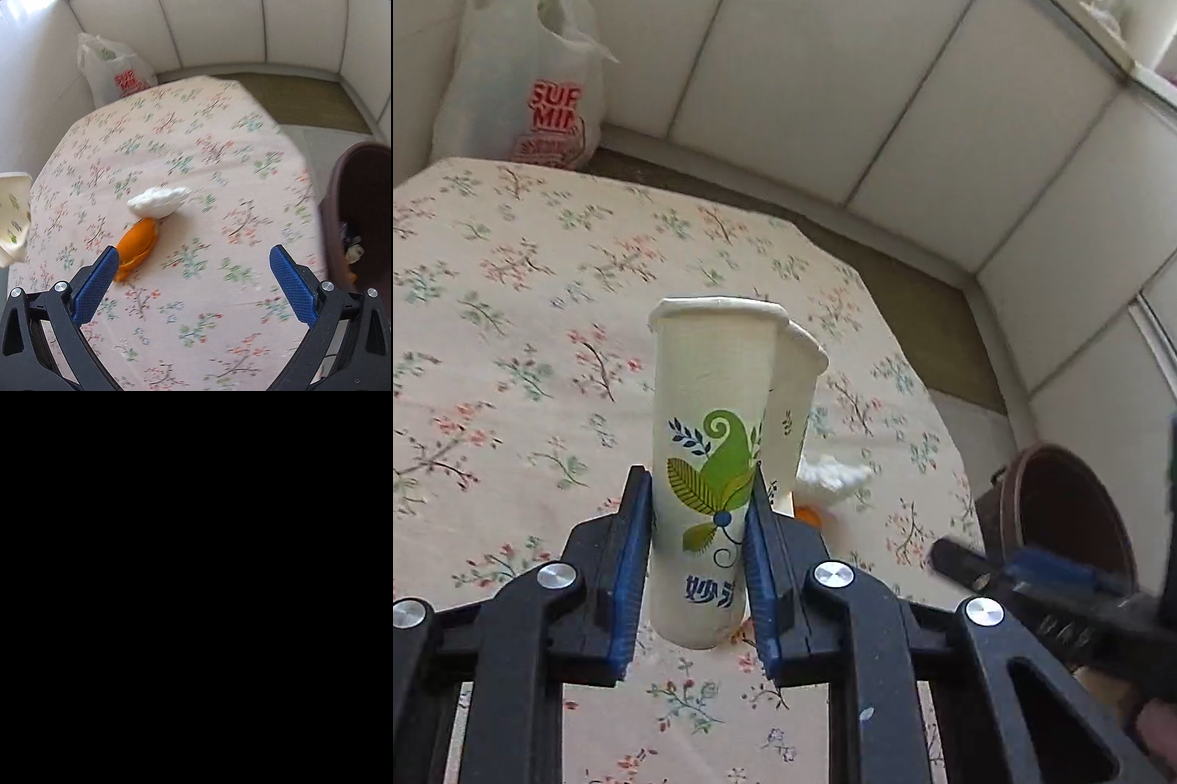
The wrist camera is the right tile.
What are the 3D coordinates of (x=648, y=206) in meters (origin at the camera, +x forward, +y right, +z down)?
(0.430, -0.125, -0.174)

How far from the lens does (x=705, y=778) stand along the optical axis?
19.7 centimetres

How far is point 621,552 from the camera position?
0.08 meters

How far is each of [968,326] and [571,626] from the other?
47.86 inches

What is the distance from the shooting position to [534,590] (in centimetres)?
6.7

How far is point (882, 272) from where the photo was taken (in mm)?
1105

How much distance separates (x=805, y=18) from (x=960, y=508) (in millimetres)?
805

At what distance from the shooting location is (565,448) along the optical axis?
266mm

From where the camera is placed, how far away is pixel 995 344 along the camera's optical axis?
1.10 metres

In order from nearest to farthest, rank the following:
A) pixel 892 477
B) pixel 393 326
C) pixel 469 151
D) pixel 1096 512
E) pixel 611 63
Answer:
1. pixel 393 326
2. pixel 892 477
3. pixel 1096 512
4. pixel 469 151
5. pixel 611 63

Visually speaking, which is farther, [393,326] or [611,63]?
[611,63]

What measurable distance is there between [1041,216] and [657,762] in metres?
1.18

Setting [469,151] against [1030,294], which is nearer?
[469,151]

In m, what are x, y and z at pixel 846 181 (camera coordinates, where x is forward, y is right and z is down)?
(0.976, 0.143, -0.438)

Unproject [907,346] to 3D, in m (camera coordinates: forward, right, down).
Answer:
(0.982, 0.249, -0.088)

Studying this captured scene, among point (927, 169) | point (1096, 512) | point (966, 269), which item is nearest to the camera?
point (1096, 512)

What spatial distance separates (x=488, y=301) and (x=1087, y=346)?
949 millimetres

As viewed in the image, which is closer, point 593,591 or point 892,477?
point 593,591

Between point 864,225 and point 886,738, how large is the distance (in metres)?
1.11

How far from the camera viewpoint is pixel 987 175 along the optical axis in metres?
0.95

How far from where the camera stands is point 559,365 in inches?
11.58

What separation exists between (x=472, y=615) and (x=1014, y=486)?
0.43 metres

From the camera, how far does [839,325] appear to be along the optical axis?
1.508ft
